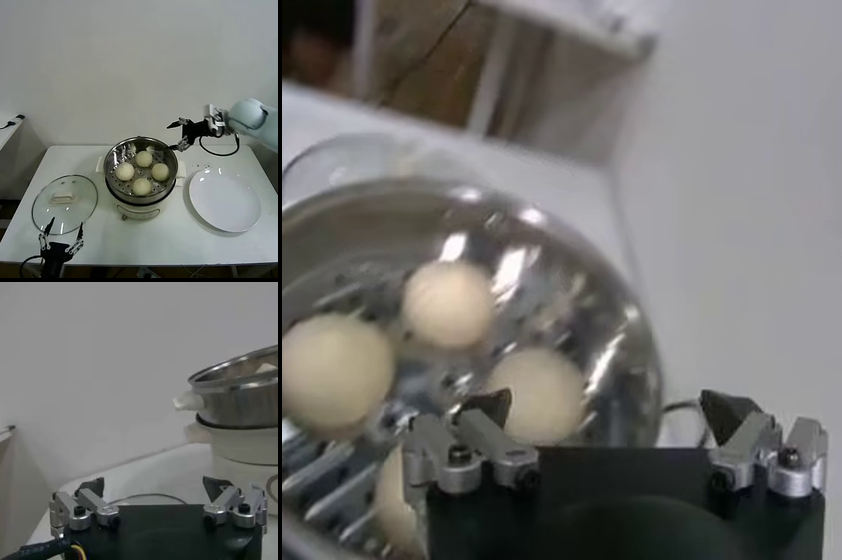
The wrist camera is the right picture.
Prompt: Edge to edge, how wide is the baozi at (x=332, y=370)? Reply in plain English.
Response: Roughly 7.5 cm.

